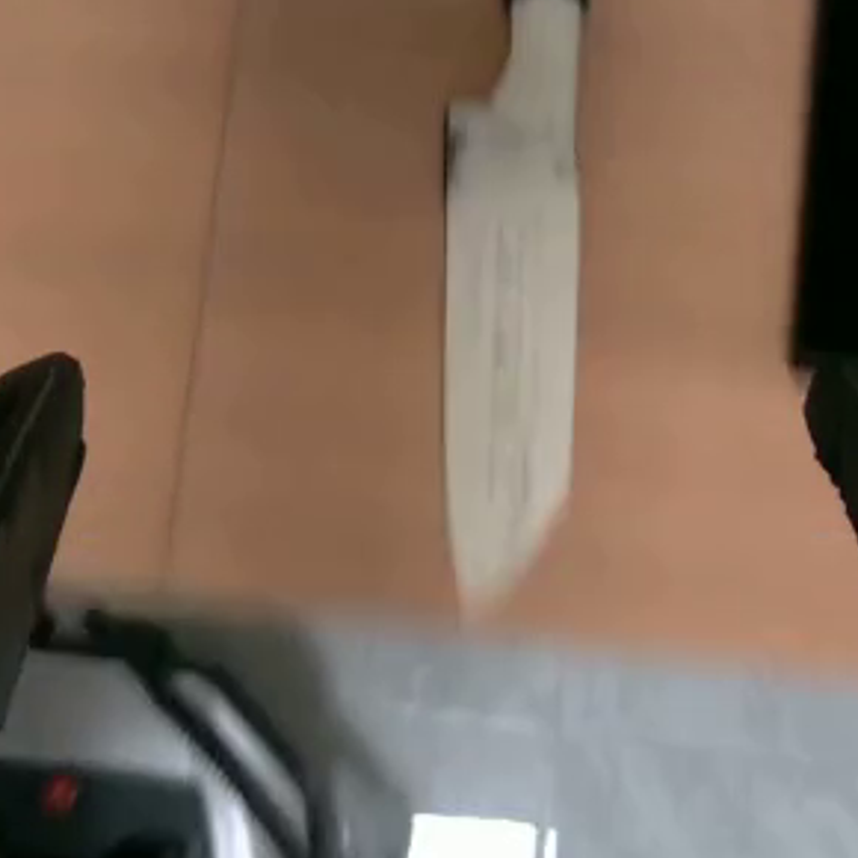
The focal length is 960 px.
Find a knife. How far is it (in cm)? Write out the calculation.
Location: (513, 199)
Endpoints: (448, 240), (578, 246)
Span in the image = √((578 − 448)² + (246 − 240)²) = 130 px
Physical span ≈ 4.3 cm
Distance from the camera = focal length × physical span ÷ span in the image = 960 × 4.3 ÷ 130 = 31.8 cm
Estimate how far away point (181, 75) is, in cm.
34.2
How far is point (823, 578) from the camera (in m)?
0.313
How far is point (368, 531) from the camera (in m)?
0.319
